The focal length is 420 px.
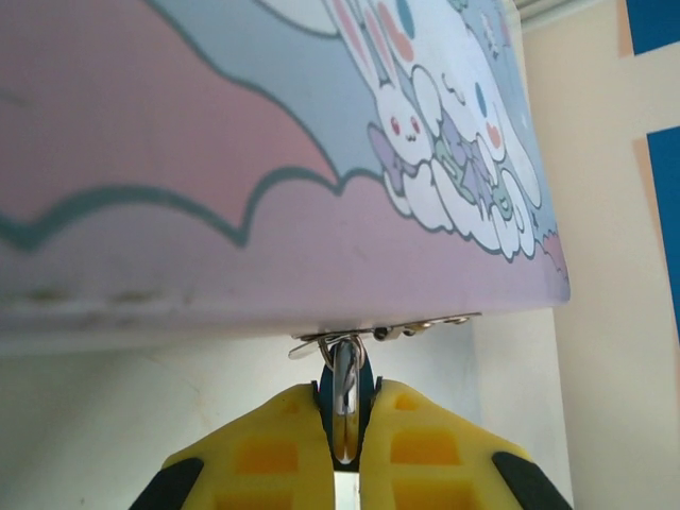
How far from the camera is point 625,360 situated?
1.698 feet

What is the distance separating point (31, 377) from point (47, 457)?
0.018 metres

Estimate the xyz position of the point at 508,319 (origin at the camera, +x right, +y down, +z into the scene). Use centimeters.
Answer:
(15.0, 6.0, 37.4)

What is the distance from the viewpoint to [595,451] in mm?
524

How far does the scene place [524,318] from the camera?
1.373 feet

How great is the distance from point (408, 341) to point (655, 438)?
467 mm

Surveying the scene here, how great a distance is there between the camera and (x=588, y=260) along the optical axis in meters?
0.556

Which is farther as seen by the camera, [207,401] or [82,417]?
[207,401]

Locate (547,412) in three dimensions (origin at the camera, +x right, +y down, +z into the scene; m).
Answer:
(0.223, 0.173, 0.447)

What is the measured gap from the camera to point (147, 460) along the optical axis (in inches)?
4.17

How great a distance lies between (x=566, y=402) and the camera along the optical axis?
21.57 inches

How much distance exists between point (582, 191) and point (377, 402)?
599 mm

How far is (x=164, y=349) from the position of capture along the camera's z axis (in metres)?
0.114

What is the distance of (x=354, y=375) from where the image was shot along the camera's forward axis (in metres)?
0.077

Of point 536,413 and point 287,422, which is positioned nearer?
point 287,422

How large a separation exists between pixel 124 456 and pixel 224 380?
0.033 m

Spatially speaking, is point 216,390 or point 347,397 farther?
point 216,390
